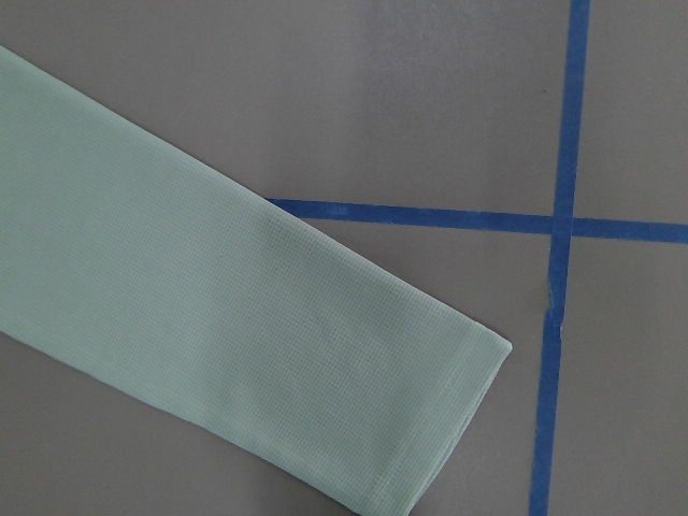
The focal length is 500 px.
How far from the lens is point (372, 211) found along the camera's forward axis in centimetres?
28.0

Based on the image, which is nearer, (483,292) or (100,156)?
(483,292)

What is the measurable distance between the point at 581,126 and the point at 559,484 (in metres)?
0.193

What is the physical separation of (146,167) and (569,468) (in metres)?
0.293

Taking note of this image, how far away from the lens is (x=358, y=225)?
0.281 m

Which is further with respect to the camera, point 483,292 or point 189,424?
point 189,424

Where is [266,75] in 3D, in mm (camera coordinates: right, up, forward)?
(-46, 105, 288)

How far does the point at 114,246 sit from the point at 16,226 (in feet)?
0.219

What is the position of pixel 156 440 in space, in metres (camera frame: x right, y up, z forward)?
(-0.113, -0.110, 0.298)

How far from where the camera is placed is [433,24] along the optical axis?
0.276 meters

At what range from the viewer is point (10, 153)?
0.308m

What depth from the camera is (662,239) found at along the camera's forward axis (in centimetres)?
26.2

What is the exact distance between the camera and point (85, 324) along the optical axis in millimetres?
299

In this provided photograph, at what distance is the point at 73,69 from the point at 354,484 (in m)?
0.298

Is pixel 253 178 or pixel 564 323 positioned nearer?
pixel 564 323

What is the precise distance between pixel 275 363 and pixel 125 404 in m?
0.098

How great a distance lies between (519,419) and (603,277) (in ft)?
0.291

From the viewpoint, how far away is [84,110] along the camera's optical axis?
11.87 inches

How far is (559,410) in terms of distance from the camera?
0.268m

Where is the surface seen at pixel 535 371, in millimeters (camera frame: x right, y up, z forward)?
(103, -62, 270)

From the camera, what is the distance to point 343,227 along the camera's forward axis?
0.282 m
